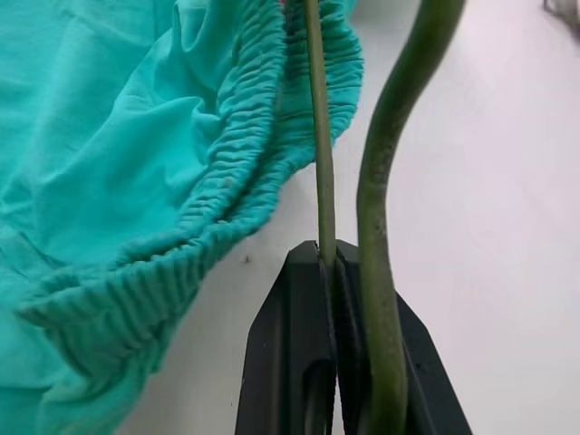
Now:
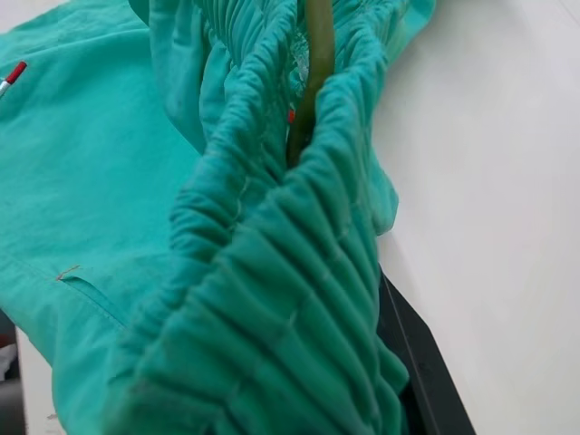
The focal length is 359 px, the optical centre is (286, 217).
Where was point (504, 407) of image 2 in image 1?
out of view
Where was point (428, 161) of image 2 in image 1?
hidden
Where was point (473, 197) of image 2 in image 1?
hidden
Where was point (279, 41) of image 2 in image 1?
moved
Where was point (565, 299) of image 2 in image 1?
[453, 333]
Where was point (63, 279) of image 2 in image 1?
out of view
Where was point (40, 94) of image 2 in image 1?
out of view
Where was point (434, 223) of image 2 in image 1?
hidden
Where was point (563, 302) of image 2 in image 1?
[452, 336]
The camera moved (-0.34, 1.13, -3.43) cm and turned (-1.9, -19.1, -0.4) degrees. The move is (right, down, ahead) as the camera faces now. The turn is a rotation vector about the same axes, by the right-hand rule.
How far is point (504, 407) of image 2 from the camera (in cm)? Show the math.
In image 1: out of view, so can't triangulate
Estimated depth ≈ 15.1 cm
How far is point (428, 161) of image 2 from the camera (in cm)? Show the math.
In image 1: hidden, so can't triangulate
Estimated depth ≈ 18.5 cm
